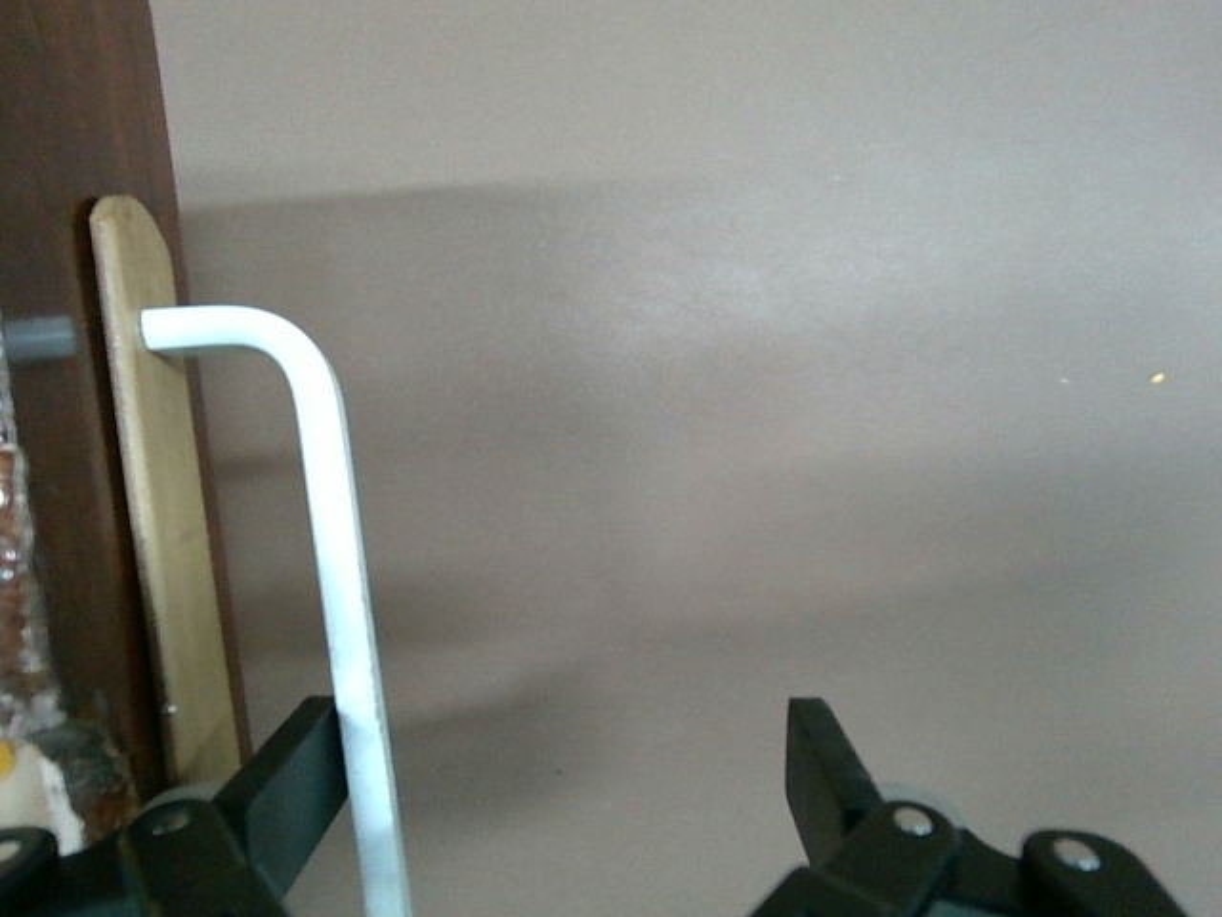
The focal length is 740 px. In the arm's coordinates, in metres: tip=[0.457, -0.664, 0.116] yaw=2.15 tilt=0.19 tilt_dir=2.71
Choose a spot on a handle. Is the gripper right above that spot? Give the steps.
Handle: at (346, 572)
Going straight down, the gripper lands at: (540, 631)
Gap right in the image ≈ -0.043 m
Gap up in the image ≈ 0.042 m
Image right, in the arm's axes = (cos(yaw), sin(yaw)) = (cos(2.15), sin(2.15)) = (-0.547, 0.837)
Image up, in the arm's axes = (-sin(yaw), cos(yaw)) = (-0.837, -0.547)
Move = gap right · image right + gap up · image up = -0.043 · (-0.547, 0.837) + 0.042 · (-0.837, -0.547) = (-0.012, -0.059) m
Goal = tip + move = (0.457, -0.664) + (-0.012, -0.059) = (0.445, -0.723) m
Distance to move = √((-0.012)² + (-0.059)²) = 0.060 m
Lined up (within 0.02 m)? 0.060 ≥ 0.02, so no
